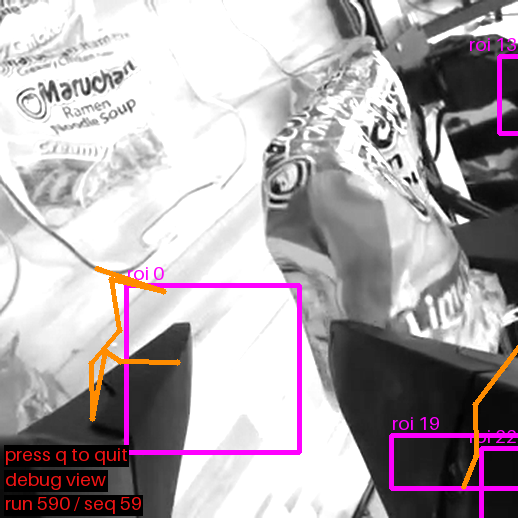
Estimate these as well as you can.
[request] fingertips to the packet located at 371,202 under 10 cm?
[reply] yes
